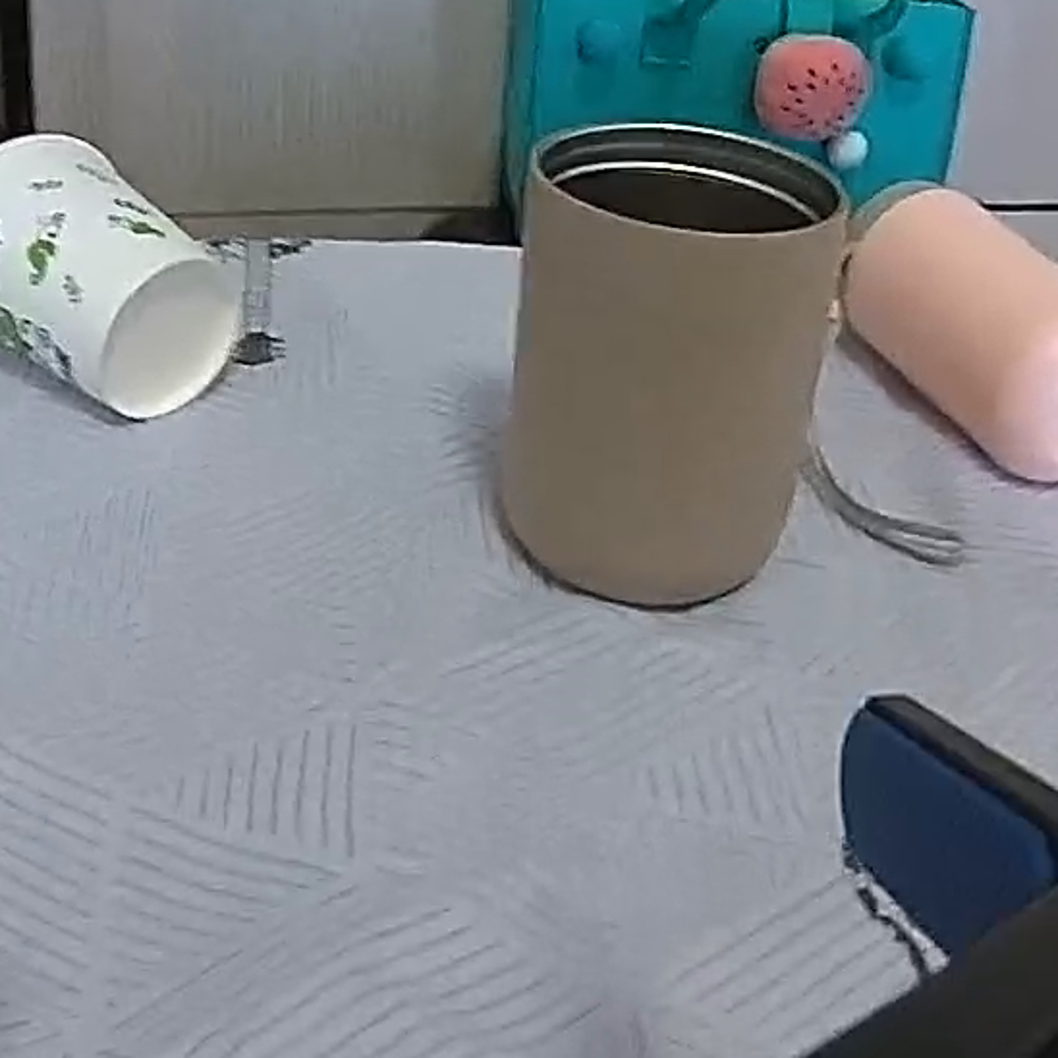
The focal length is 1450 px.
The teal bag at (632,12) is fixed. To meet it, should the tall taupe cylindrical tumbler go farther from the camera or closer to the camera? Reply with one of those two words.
farther

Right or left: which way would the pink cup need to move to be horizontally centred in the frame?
left

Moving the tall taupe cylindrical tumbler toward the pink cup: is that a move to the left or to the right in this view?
right

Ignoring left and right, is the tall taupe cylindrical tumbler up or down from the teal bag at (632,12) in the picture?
down

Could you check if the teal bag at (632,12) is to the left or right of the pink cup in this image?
left

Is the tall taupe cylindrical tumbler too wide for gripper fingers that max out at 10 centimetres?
No

